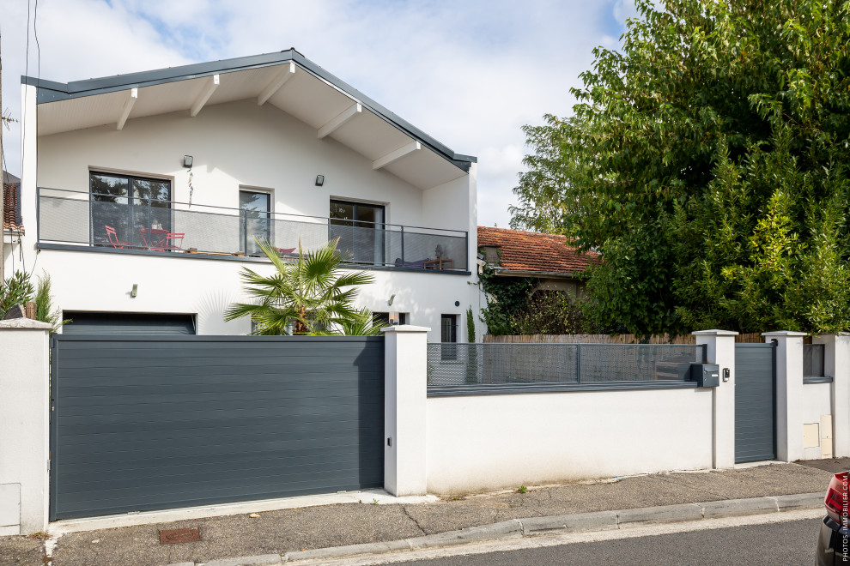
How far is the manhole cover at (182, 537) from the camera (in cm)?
610.7
